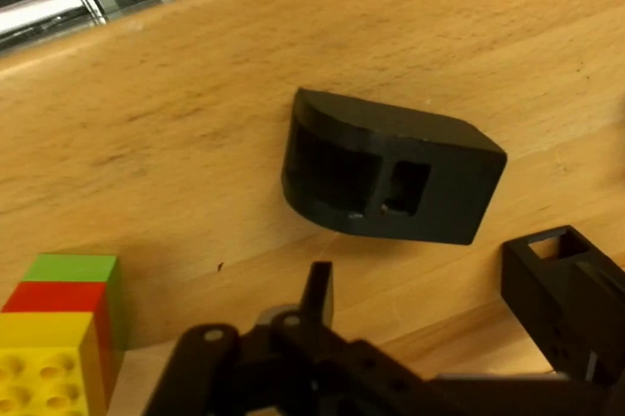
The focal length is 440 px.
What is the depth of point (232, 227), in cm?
21.1
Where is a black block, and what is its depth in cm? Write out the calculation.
Location: (392, 171)
Opposite edges: (287, 152), (492, 193)
Span in the image = √((492 - 287)² + (193 - 152)²) = 209 px
Physical span ≈ 8.5 cm
Depth = focal length × physical span / span in the image = 440 × 8.5 / 209 = 17.9 cm
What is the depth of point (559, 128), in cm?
22.4
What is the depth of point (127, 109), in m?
0.173
